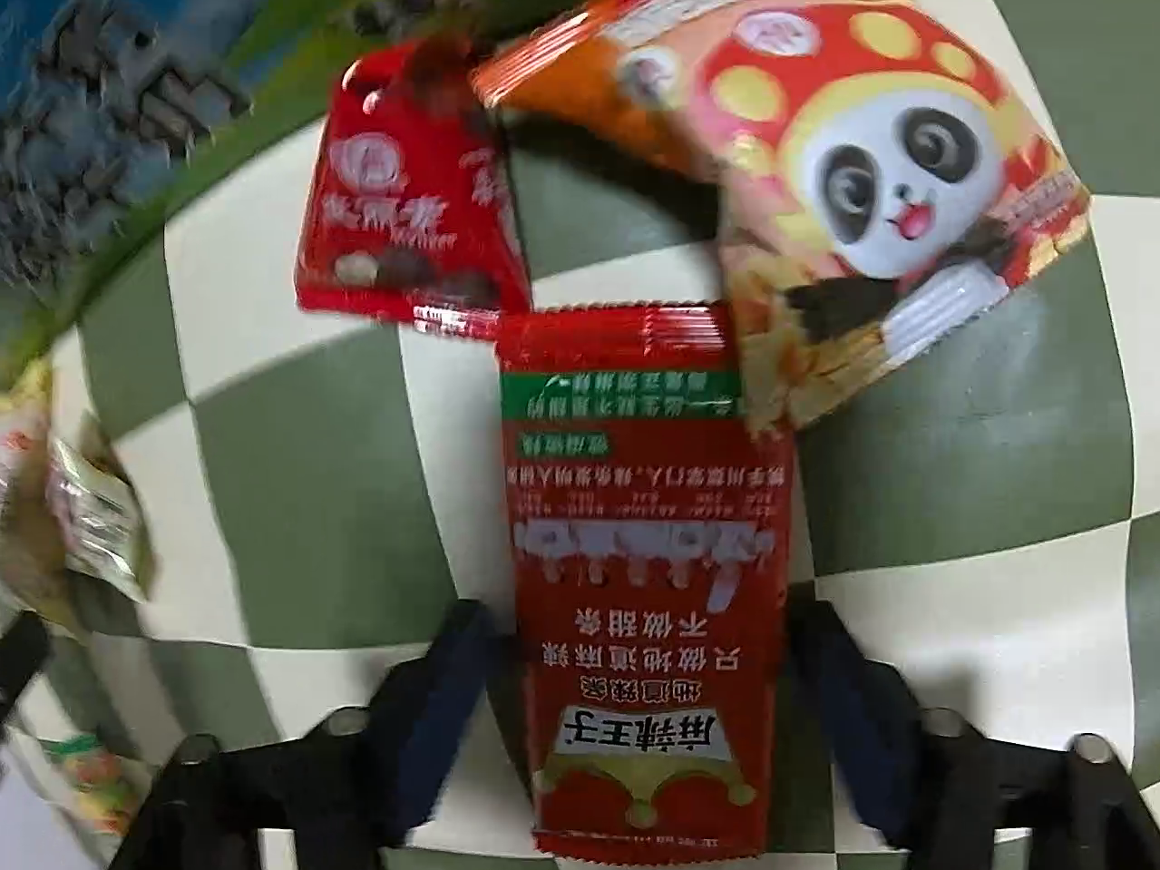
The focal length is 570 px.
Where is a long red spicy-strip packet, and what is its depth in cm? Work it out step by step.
Location: (648, 510)
Endpoints: (516, 593), (787, 575)
Size in pixels = sqrt((787 - 516)^2 + (593 - 575)^2) = 272 px
True size: about 5.4 cm
Distance from the camera = focal length * true size / size in pixels = 570 * 5.4 / 272 = 11.3 cm
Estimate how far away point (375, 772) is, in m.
0.062
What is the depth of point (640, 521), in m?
0.107
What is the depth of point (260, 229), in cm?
11.7
